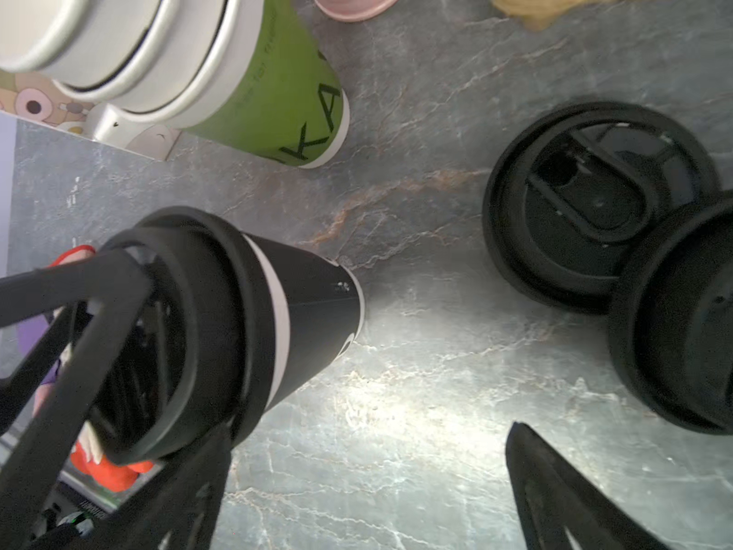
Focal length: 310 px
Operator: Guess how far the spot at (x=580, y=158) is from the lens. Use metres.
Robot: Around 0.131 metres.
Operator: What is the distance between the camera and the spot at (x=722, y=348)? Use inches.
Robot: Around 4.1 inches.
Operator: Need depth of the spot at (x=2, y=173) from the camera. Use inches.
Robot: Around 17.0 inches.
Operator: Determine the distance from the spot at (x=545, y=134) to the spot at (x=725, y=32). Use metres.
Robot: Around 0.096 metres.
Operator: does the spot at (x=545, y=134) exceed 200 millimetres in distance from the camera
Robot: No.
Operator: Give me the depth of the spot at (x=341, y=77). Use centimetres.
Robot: Around 20.9 centimetres.
